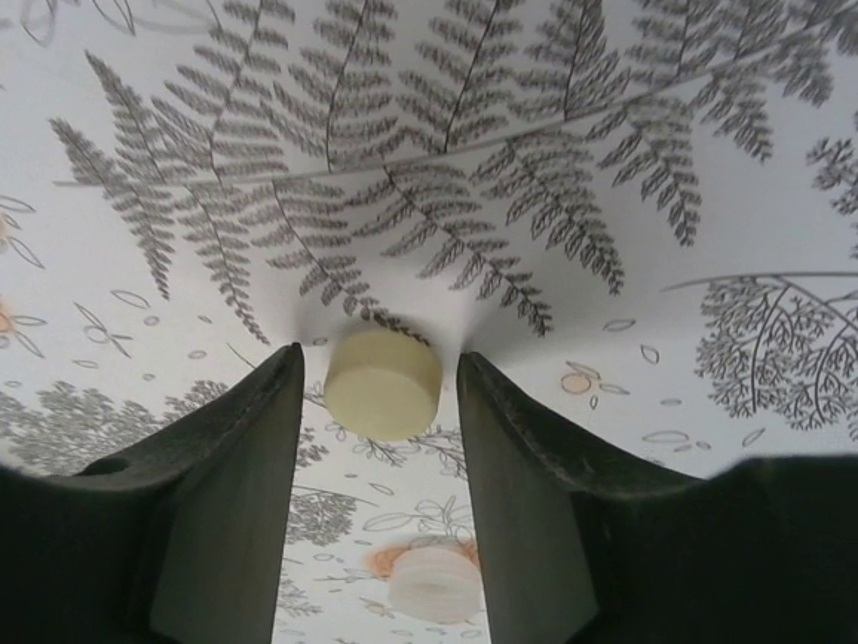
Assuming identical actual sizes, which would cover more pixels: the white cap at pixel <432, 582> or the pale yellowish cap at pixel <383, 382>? the pale yellowish cap
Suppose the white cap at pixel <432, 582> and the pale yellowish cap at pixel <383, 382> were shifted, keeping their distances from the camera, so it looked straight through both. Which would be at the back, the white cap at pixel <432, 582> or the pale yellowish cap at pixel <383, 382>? the white cap
